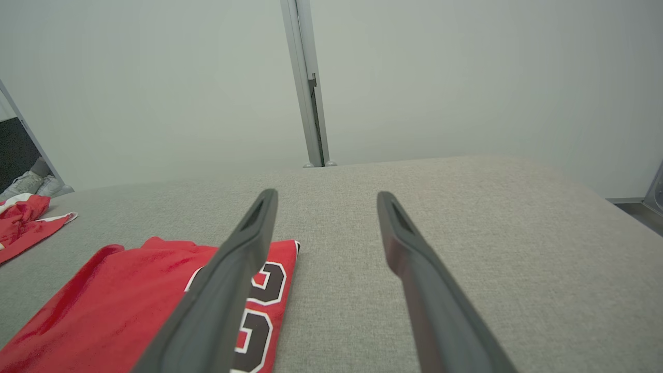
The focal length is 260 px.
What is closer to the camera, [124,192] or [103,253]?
[103,253]

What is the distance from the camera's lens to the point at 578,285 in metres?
0.20

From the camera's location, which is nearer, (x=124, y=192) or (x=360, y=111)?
(x=124, y=192)

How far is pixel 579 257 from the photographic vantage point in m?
0.23

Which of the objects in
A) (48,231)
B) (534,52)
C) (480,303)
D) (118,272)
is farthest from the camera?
(534,52)

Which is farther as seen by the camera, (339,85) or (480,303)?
(339,85)

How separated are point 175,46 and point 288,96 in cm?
32.2

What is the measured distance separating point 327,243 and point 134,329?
18.0 centimetres

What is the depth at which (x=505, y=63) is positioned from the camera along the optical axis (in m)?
0.60

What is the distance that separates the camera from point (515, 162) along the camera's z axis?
416 mm

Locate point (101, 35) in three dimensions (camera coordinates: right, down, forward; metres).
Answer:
(-0.625, -0.407, 0.660)

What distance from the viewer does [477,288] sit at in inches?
8.54

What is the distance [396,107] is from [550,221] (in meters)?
0.48

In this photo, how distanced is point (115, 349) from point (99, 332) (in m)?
0.02

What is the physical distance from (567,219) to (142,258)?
46.1 cm

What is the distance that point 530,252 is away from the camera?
0.24m

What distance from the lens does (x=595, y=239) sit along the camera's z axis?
0.807ft

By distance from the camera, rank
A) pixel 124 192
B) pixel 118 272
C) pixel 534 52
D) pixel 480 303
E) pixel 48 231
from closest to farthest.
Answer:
pixel 480 303 → pixel 118 272 → pixel 48 231 → pixel 124 192 → pixel 534 52

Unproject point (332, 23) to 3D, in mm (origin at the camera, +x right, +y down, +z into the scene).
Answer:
(9, -385, 600)

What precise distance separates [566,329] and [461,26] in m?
0.63

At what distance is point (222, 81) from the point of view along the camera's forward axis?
69.4 cm

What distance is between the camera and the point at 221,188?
1.460 ft

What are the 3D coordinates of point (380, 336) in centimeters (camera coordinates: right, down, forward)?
(3.9, 11.8, 19.2)
